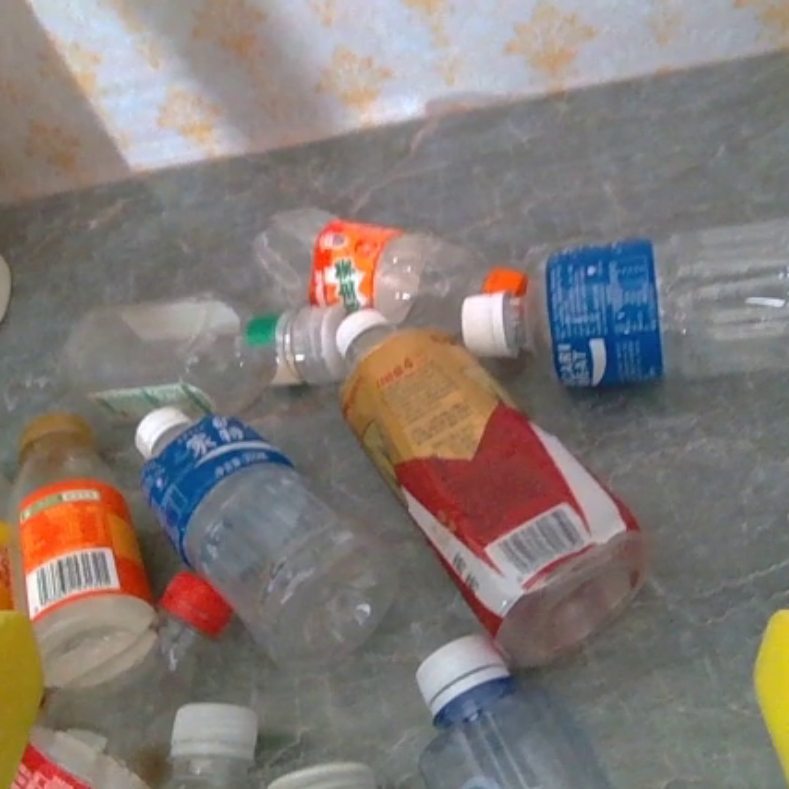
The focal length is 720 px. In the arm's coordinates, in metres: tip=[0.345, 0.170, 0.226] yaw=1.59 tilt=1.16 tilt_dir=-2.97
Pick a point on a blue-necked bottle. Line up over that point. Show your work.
Blue-necked bottle: at (509, 749)
Going straight down, the gripper lands: below the image
Error right in the image ≈ -0.022 m
Error up in the image ≈ 0.022 m
Image right, in the arm's axes = (cos(yaw), sin(yaw)) = (cos(1.59), sin(1.59)) = (-0.019, 1.000)
Image up, in the arm's axes = (-sin(yaw), cos(yaw)) = (-1.000, -0.019)
Move = error right · image right + error up · image up = -0.022 · (-0.019, 1.000) + 0.022 · (-1.000, -0.019) = (-0.022, -0.022) m
Target = tip + move = (0.345, 0.170) + (-0.022, -0.022) = (0.323, 0.148) m
Distance to move = √((-0.022)² + (-0.022)²) = 0.031 m
Lined up to begin with (within 0.02 m)? 0.031 ≥ 0.02, so no
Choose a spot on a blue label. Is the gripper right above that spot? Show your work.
Blue label: at (606, 313)
Going straight down, the gripper lands: below the image
Error right in the image ≈ 0.041 m
Error up in the image ≈ 0.181 m
Image right, in the arm's axes = (cos(yaw), sin(yaw)) = (cos(1.59), sin(1.59)) = (-0.019, 1.000)
Image up, in the arm's axes = (-sin(yaw), cos(yaw)) = (-1.000, -0.019)
Move = error right · image right + error up · image up = 0.041 · (-0.019, 1.000) + 0.181 · (-1.000, -0.019) = (-0.182, 0.038) m
Target = tip + move = (0.345, 0.170) + (-0.182, 0.038) = (0.163, 0.208) m
Distance to move = √((-0.182)² + 0.038²) = 0.186 m
Lined up (within 0.02 m)? 0.186 ≥ 0.02, so no
